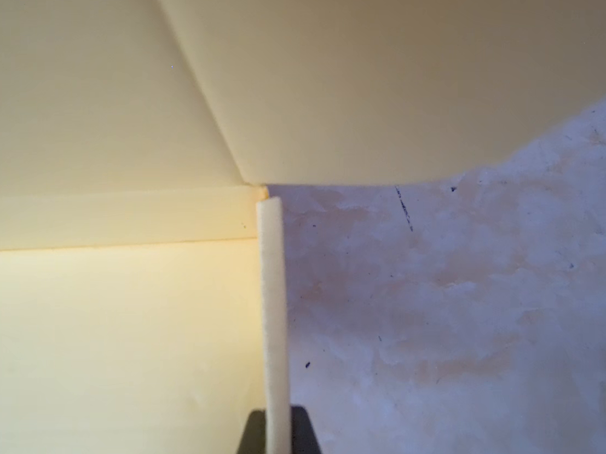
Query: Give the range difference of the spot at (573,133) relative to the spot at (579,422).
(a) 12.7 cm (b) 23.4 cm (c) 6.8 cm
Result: c
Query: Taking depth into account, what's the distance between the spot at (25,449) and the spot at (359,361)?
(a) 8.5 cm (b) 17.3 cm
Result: b
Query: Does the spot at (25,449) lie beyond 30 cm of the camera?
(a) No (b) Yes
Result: a
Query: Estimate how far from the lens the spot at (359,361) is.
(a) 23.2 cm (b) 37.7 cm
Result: a
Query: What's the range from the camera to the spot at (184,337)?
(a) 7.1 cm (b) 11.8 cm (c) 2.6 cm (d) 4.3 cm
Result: b
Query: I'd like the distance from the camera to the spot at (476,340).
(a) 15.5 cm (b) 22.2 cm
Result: b
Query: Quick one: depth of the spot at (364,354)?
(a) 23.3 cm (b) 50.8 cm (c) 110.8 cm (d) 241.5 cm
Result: a
